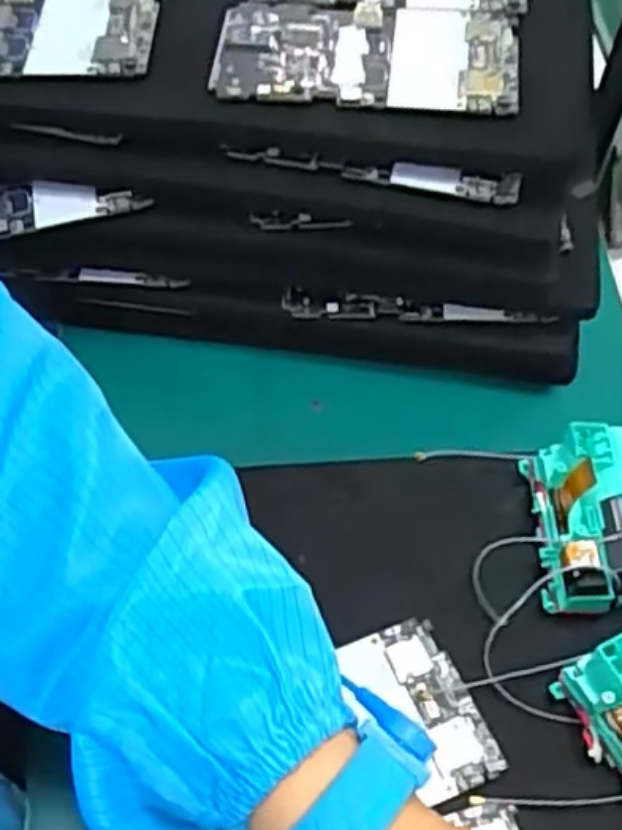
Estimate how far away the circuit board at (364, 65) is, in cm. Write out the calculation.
Endpoints: (216, 50), (519, 65)
Actual size ≈ 13.2 cm
Size in the image = √((519 − 216)² + (65 − 50)²) = 303 px
Focal length ≈ 910 px
Depth = focal length × actual size ÷ size in the image = 910 × 13.2 ÷ 303 = 39.6 cm
